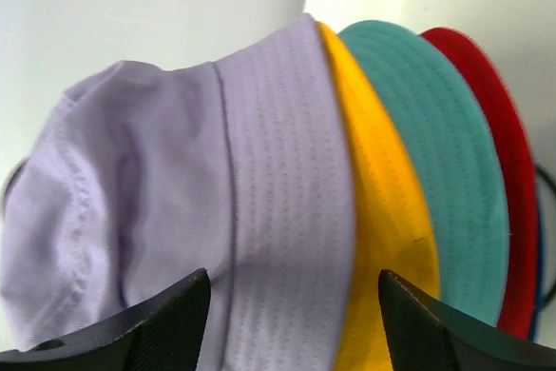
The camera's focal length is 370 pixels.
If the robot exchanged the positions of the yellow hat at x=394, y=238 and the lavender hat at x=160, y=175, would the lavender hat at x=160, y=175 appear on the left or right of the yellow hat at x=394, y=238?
Right

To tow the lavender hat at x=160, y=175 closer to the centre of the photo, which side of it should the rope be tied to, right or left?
Right

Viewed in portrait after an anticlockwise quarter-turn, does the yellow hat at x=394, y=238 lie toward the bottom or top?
Top

